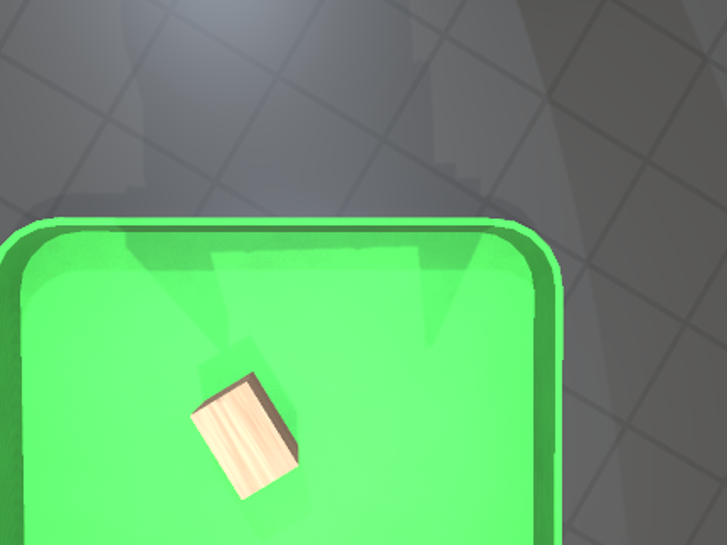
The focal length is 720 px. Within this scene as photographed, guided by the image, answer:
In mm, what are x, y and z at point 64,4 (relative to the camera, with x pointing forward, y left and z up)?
(302, 124, 111)

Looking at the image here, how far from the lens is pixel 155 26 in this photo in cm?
30.5

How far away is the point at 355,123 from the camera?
311 mm

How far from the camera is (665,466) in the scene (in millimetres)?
318

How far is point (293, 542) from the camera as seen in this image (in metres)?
0.298

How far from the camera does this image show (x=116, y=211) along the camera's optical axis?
0.300m

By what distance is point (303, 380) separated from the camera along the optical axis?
11.88 inches

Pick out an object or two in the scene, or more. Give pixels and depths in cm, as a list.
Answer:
- block (246,434): 26.1 cm

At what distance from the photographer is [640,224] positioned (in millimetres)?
321

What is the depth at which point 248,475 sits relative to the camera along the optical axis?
260 mm

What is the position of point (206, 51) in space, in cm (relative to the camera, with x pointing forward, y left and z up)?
(30.6, 6.6, 9.2)
